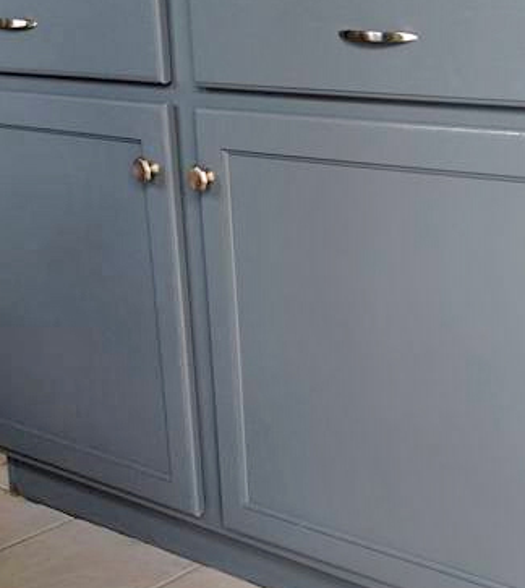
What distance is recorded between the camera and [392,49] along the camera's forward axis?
4.08 ft

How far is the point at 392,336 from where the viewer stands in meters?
1.38

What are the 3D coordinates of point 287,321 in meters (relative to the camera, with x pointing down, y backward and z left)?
(0.04, -1.48, -0.03)

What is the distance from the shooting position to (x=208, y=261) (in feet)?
5.01

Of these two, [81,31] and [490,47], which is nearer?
[490,47]

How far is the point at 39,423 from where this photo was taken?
1901 mm

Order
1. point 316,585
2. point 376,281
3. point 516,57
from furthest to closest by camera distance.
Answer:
1. point 316,585
2. point 376,281
3. point 516,57

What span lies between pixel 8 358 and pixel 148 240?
1.49 feet

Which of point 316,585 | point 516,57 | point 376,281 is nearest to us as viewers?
point 516,57

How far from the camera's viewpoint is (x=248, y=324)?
152 cm

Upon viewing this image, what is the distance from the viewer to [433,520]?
142cm

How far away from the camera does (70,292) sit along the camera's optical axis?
174 centimetres

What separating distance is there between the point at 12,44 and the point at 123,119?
247 millimetres

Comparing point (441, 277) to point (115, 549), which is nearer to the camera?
point (441, 277)

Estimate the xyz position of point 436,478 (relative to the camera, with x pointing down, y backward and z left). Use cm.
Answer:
(24, -140, -23)

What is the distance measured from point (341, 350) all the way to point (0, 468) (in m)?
1.02

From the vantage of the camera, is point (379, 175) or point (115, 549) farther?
point (115, 549)

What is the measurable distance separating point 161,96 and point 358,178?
334 millimetres

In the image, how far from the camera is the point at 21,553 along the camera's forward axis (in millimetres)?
1869

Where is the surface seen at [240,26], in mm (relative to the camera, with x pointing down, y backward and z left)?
(-347, -1372, 29)

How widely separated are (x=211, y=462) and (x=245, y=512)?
0.09m

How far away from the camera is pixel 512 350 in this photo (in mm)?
1271

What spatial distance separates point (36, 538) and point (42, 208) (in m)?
0.60
